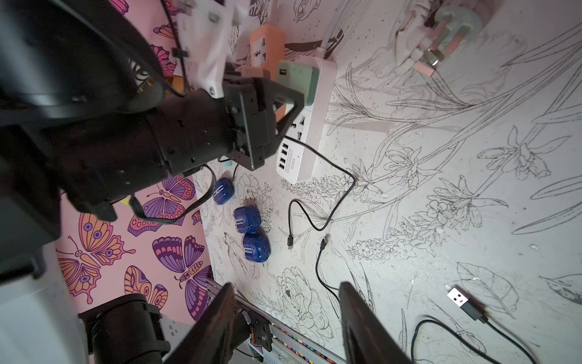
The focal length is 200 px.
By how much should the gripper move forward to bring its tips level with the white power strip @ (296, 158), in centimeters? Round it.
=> Estimated 21 cm.
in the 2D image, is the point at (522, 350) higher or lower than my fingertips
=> The point at (522, 350) is lower in the 2D image.
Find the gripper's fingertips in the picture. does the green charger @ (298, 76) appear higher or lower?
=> In the picture, the green charger @ (298, 76) appears higher than the gripper's fingertips.
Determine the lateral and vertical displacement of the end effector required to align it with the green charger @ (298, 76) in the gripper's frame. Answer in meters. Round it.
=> Go 0.01 m right and 0.08 m up.
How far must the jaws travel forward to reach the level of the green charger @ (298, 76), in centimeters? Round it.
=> 19 cm along the approach axis.
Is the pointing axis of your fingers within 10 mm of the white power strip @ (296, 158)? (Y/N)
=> N
